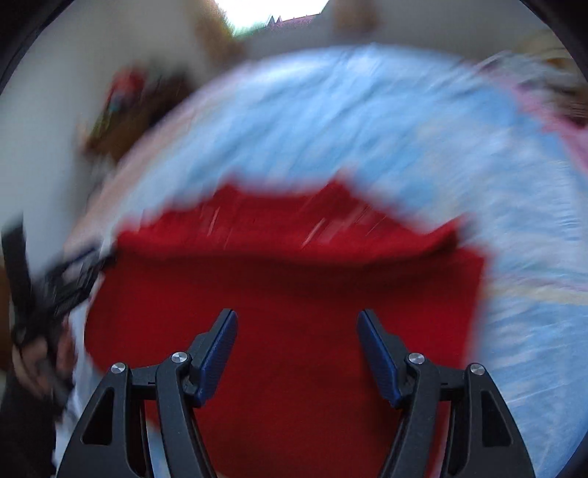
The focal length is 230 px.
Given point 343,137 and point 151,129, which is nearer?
point 343,137

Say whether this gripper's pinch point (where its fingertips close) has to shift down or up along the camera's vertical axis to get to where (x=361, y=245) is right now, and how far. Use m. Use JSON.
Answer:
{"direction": "up", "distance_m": 0.043}

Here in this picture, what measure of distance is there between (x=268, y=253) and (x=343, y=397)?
0.135 m

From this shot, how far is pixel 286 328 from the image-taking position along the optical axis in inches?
6.04

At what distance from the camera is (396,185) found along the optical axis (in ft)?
0.697

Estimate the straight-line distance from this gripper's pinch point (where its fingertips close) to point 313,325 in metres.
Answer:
0.027

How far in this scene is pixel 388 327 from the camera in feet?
0.430

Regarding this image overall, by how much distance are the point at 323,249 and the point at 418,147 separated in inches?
7.78

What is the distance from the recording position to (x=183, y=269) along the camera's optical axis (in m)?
0.214

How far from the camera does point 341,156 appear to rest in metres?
0.261

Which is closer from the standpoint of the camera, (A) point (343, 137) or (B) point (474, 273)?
(B) point (474, 273)

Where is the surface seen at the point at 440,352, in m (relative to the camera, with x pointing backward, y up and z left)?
(-0.110, -0.062, -0.091)

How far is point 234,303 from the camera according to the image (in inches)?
7.02

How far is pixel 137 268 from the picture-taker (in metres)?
0.227

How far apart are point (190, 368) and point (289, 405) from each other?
0.254ft

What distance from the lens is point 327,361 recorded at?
0.130 meters

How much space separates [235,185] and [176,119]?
71.7cm

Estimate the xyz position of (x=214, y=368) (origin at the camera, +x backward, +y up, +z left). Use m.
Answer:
(-0.081, -0.048, 0.034)

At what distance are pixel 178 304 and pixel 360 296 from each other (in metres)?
0.163

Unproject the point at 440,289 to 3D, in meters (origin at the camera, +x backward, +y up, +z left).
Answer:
(-0.133, -0.025, -0.102)

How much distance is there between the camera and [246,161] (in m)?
0.322

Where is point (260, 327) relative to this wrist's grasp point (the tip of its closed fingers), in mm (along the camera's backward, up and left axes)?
(-29, -18, 27)

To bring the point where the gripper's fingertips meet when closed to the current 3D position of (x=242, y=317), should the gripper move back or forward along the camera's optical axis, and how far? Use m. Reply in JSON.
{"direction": "forward", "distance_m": 0.039}

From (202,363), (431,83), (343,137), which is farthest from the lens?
(431,83)

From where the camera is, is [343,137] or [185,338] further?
[343,137]

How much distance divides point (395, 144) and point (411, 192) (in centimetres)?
9.4

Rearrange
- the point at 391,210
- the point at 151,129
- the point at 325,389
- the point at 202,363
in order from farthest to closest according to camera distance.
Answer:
the point at 151,129
the point at 391,210
the point at 325,389
the point at 202,363
